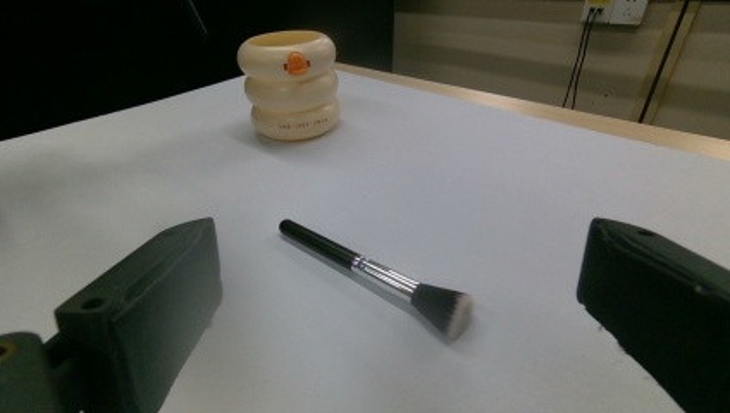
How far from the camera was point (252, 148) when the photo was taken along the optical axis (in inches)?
15.84

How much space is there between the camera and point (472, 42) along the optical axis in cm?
148.1

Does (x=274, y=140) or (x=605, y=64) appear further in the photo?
(x=605, y=64)

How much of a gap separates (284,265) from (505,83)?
146.6 cm

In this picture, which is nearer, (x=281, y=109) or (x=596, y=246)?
(x=596, y=246)

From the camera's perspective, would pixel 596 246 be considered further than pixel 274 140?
No

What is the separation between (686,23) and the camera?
1087 millimetres

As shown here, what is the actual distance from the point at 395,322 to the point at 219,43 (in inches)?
37.29

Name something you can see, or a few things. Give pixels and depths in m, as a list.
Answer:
- black makeup brush (379,277): 0.224 m
- cream ribbed cup (290,85): 0.370 m

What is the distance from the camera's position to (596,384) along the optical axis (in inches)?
6.77

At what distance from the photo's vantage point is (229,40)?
951 mm

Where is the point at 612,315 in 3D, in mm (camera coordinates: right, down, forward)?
(52, 23, 77)

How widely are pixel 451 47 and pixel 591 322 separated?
5.079 feet

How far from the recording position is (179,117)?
1.616 ft

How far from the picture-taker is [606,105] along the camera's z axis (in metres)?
1.29

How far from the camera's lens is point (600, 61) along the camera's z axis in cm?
124.5

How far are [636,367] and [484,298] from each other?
0.248 ft

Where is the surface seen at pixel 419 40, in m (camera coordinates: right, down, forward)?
(0.242, -0.725, 1.623)
